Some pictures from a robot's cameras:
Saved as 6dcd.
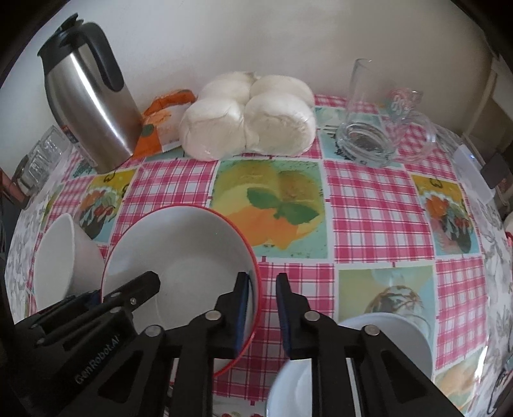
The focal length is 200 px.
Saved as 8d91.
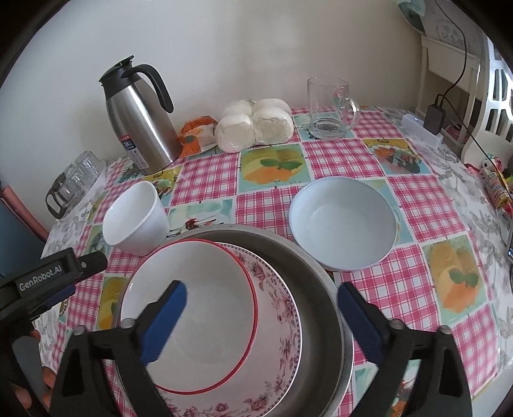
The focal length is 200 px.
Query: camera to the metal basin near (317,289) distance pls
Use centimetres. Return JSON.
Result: {"answer_cm": 14.8}
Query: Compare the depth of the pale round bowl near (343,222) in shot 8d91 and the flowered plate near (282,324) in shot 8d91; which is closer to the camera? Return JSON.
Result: {"answer": "flowered plate"}
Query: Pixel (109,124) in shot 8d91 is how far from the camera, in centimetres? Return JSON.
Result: {"answer_cm": 44.4}
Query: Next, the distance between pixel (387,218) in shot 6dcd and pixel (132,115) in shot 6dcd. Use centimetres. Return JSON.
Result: {"answer_cm": 37.3}
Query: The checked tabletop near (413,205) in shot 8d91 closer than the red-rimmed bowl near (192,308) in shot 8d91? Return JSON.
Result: {"answer": false}
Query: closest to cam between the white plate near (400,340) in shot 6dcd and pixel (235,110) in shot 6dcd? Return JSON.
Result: {"answer": "white plate near (400,340) in shot 6dcd"}
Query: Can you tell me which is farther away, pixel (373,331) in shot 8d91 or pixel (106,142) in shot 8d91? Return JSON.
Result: {"answer": "pixel (106,142) in shot 8d91"}
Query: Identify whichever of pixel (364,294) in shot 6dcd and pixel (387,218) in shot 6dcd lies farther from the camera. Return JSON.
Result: {"answer": "pixel (387,218) in shot 6dcd"}
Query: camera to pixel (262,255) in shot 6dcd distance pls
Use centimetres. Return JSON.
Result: {"answer_cm": 16.8}
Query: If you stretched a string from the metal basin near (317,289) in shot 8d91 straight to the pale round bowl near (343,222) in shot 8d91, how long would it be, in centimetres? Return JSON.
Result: {"answer_cm": 9.7}
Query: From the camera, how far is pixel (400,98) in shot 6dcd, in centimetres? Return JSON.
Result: {"answer_cm": 11.9}
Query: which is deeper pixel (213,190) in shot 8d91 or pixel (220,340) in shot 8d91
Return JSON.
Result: {"answer": "pixel (213,190) in shot 8d91"}
